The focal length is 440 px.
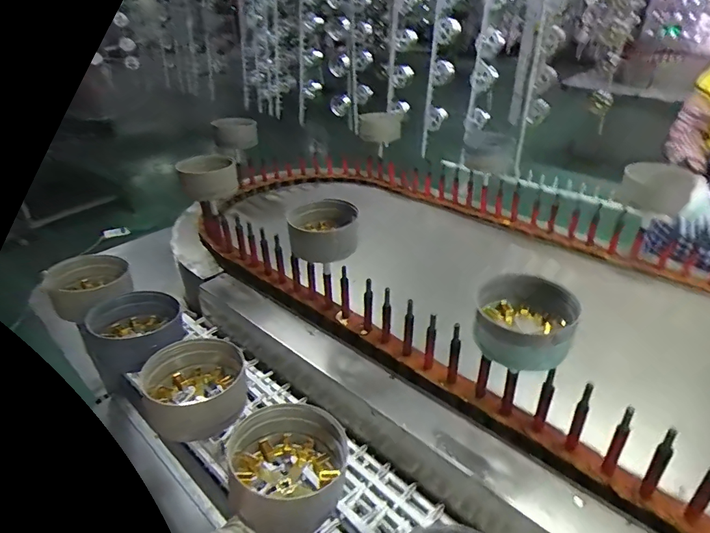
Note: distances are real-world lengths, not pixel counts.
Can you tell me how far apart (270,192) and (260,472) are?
1.22 m

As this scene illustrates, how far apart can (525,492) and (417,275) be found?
36.63 inches

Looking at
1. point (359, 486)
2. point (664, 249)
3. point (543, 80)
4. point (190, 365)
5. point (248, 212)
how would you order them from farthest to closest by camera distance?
point (543, 80) → point (248, 212) → point (664, 249) → point (359, 486) → point (190, 365)

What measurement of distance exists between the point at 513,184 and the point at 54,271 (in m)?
1.15

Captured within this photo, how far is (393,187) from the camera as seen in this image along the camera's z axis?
156.7cm

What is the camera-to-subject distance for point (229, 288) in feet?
3.58

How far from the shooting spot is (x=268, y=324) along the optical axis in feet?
3.49

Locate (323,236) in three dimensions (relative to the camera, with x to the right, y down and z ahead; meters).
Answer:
(-0.058, -0.054, 0.816)

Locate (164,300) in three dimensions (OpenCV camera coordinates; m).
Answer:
(-0.329, 0.059, 0.769)

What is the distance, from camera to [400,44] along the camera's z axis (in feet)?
8.56

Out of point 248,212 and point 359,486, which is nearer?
point 359,486

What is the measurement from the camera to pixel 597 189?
1.55 m

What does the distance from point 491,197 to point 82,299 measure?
42.74 inches

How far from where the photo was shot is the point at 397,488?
76.4 centimetres

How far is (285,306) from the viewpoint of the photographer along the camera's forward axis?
3.411ft

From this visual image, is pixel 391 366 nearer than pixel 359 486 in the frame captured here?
No

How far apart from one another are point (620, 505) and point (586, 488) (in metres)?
0.04

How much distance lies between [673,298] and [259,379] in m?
0.93

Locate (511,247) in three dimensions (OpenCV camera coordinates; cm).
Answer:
(48.6, -5.8, 138.0)

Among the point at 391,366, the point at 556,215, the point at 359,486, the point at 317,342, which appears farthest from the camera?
the point at 556,215

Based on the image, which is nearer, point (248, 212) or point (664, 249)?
point (664, 249)

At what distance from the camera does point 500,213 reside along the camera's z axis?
52.72 inches

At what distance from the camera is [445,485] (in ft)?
2.55
